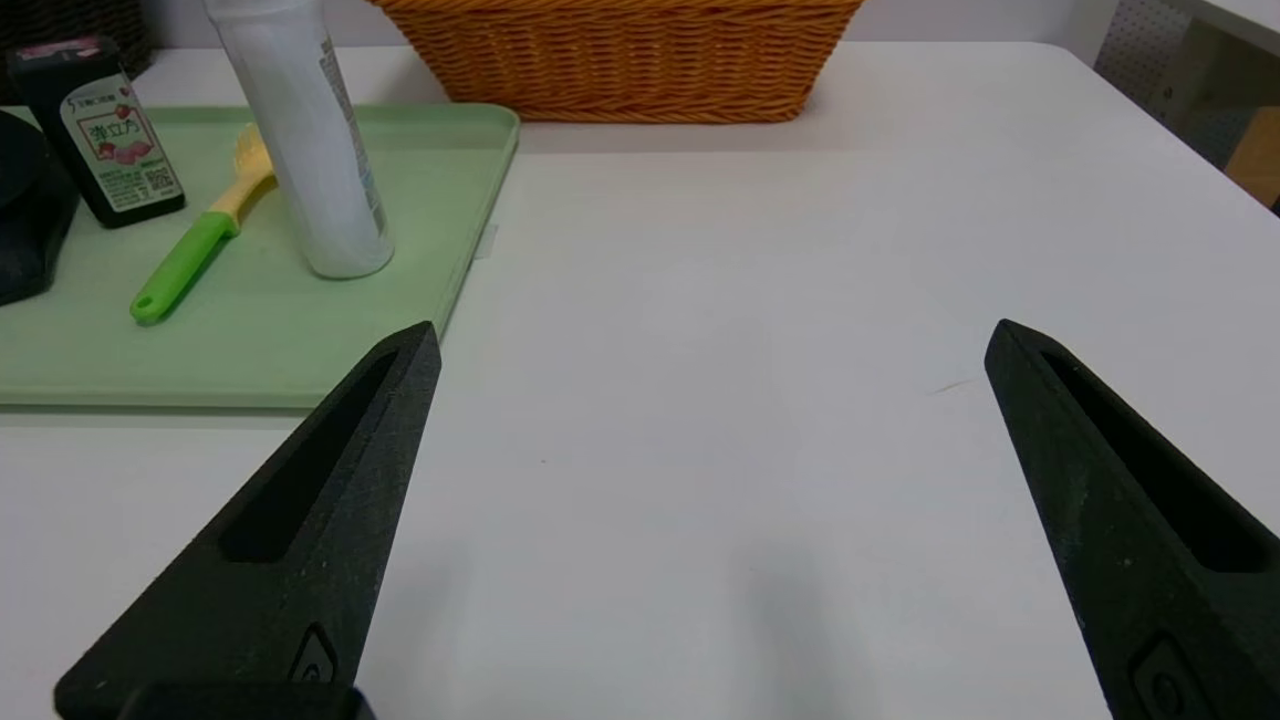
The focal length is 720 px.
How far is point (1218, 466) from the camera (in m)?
0.24
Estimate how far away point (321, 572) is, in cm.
7.6
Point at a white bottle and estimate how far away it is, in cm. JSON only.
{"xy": [291, 62], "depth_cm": 26.3}
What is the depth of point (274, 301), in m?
0.32
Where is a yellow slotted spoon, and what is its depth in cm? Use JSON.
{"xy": [217, 225], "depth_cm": 34.4}
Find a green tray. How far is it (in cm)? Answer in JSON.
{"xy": [271, 327], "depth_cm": 30.2}
